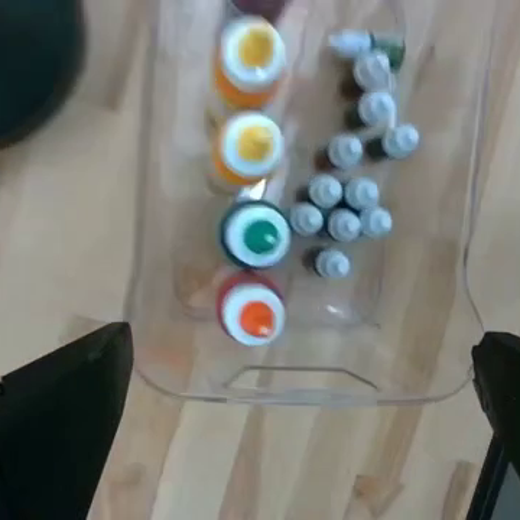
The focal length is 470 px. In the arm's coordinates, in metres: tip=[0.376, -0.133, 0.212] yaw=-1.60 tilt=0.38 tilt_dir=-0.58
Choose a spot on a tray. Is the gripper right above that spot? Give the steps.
Tray: pixel (291, 383)
Where the gripper would land: (235, 296)
Offset right in the picture: about 0.048 m
Offset up in the picture: about -0.070 m
Picture right, in the arm's axes = (cos(yaw), sin(yaw)) = (cos(-1.60), sin(-1.60)) = (-0.029, -1.000)
Picture up, in the arm's axes = (-sin(yaw), cos(yaw)) = (1.000, -0.029)
Move = offset right * picture right + offset up * picture up = 0.048 * (-0.029, -1.000) + (-0.070) * (1.000, -0.029) = (-0.071, -0.046) m
New position = tip + move = (0.376, -0.133) + (-0.071, -0.046) = (0.305, -0.179) m
Distance to move = sqrt((-0.071)^2 + (-0.046)^2) = 0.085 m
Lined up (within 0.02 m)? 0.085 >= 0.02, so no
